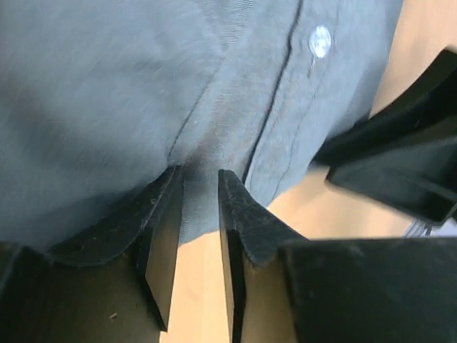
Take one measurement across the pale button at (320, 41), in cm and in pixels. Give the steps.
True size ≈ 1.8 cm
Endpoints: (320, 25), (320, 57)
Size in the image = 57 − 25 = 32 px
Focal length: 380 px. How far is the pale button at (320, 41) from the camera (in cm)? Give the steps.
Depth = focal length × true size / size in the image = 380 × 1.8 / 32 = 21.4 cm
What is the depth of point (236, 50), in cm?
16.2
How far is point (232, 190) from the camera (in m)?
0.116
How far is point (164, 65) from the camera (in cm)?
13.9
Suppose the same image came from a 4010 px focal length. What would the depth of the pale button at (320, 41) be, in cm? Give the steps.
Depth = focal length × true size / size in the image = 4010 × 1.8 / 32 = 225.6 cm
